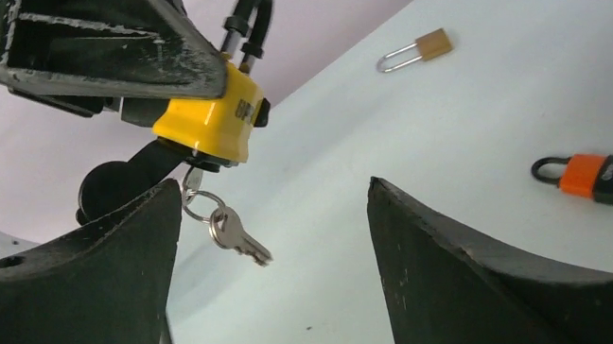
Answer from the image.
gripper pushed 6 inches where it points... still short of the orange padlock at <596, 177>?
No
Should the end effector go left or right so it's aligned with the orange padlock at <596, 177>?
Right
